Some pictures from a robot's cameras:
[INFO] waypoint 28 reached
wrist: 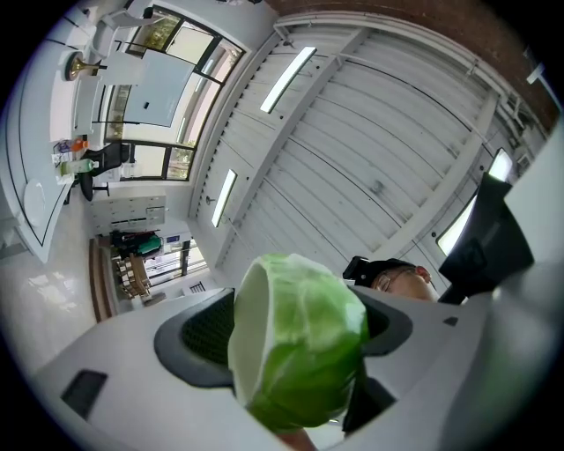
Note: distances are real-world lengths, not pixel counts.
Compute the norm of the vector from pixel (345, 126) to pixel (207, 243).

404 cm.

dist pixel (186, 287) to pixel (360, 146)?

956 cm.

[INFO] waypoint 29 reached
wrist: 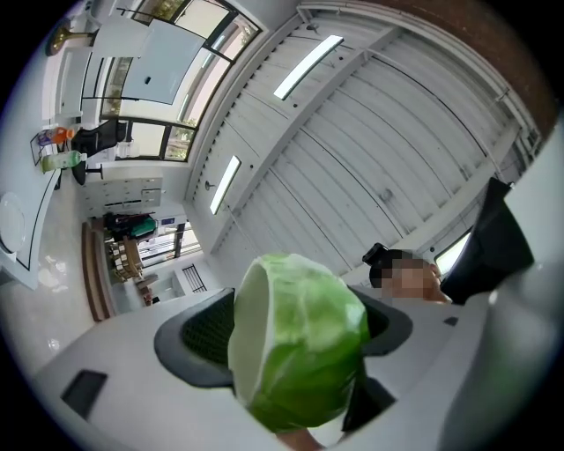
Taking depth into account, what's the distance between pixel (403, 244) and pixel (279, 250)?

168 cm.

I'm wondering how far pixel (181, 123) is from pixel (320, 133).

297 cm.

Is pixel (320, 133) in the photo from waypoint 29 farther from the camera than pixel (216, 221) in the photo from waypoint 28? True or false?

False.

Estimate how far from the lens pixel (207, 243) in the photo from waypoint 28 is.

350 cm.

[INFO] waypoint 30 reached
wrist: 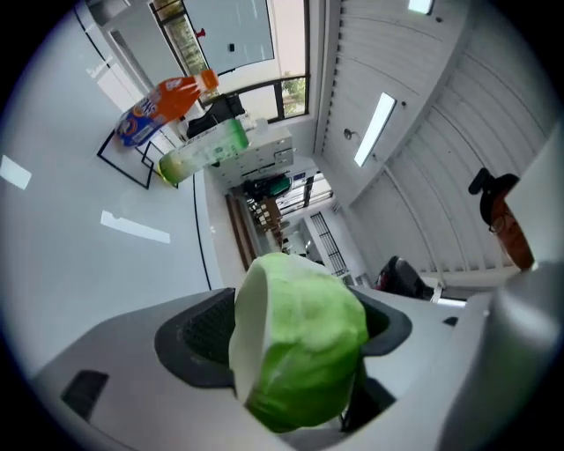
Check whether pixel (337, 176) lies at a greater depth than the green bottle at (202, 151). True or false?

True.

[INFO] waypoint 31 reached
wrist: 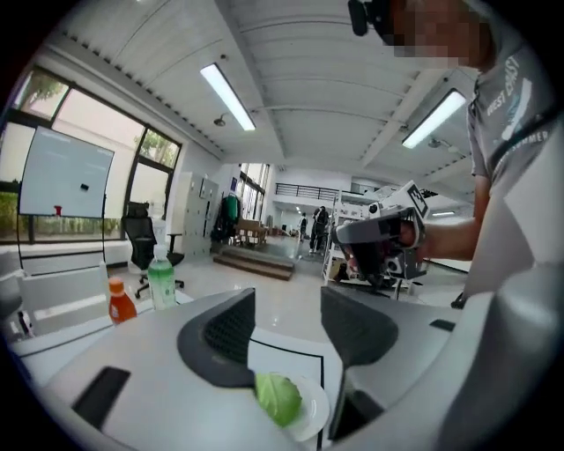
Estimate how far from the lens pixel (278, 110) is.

175 cm.

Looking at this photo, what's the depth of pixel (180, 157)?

234 cm.

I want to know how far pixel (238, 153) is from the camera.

335 cm.

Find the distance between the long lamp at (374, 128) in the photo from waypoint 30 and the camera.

128 cm.

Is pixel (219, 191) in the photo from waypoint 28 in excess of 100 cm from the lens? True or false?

True.

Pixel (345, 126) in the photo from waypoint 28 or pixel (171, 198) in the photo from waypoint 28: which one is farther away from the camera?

Pixel (171, 198) in the photo from waypoint 28.

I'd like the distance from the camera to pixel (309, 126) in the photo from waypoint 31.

204 cm.

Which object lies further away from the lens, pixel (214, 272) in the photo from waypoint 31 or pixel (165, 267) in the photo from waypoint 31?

Pixel (214, 272) in the photo from waypoint 31.

